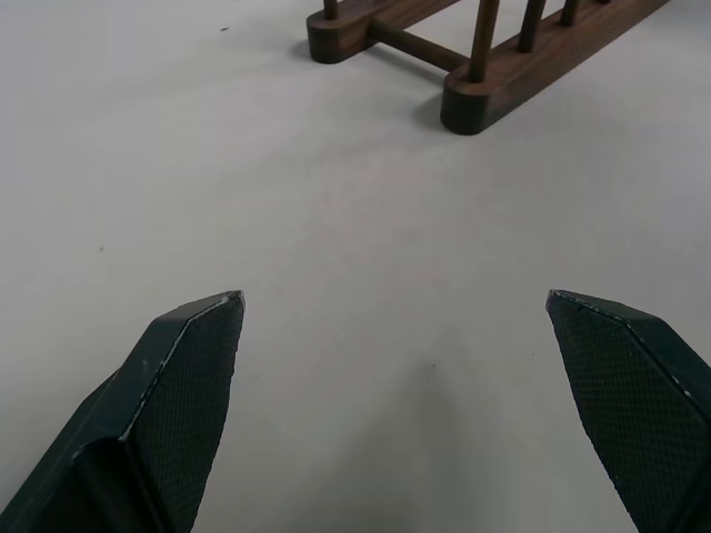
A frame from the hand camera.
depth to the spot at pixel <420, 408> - 4.7 inches
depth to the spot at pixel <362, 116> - 8.2 inches
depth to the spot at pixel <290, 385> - 4.9 inches
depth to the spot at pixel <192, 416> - 2.8 inches
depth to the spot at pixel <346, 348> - 5.2 inches
